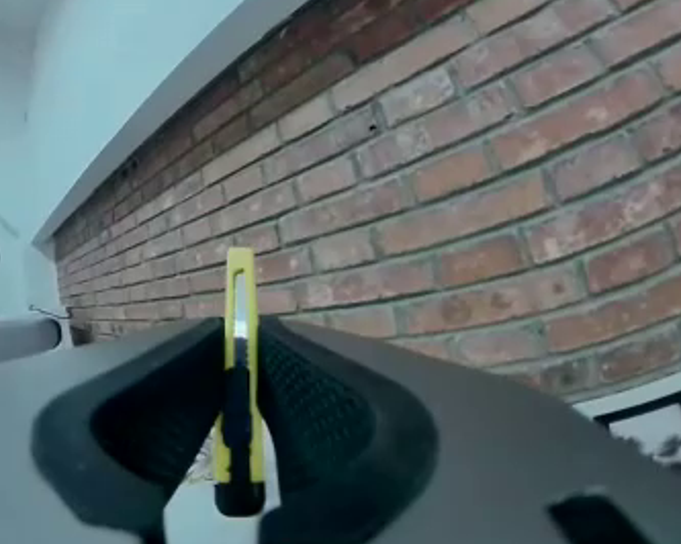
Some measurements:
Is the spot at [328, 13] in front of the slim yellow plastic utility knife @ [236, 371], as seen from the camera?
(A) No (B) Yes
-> (A) No
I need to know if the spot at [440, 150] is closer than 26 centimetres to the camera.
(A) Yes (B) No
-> (B) No
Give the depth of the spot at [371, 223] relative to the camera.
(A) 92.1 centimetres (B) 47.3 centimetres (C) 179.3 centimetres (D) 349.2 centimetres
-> (B) 47.3 centimetres
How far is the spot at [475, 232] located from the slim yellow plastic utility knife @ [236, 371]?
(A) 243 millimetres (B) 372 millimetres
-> (B) 372 millimetres
